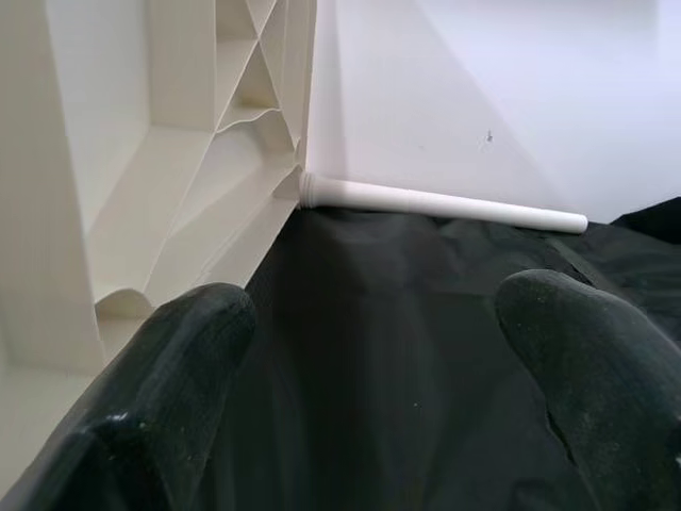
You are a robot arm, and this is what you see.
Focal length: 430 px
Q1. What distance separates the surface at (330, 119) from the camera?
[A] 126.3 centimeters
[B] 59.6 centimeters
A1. [B]

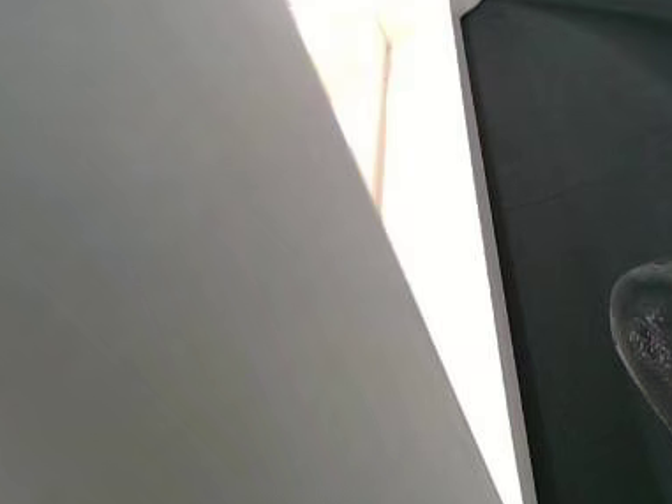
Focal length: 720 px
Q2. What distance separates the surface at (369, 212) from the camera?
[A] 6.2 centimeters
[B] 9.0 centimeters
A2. [B]

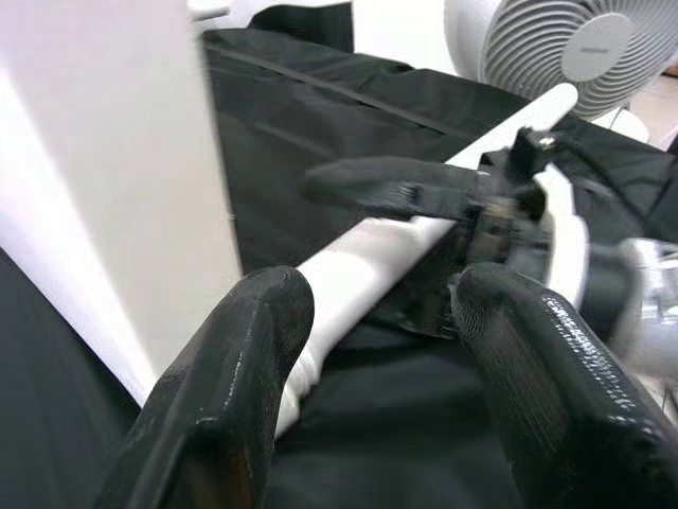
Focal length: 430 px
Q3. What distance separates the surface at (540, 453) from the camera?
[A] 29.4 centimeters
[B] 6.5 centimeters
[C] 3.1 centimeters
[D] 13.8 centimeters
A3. [B]

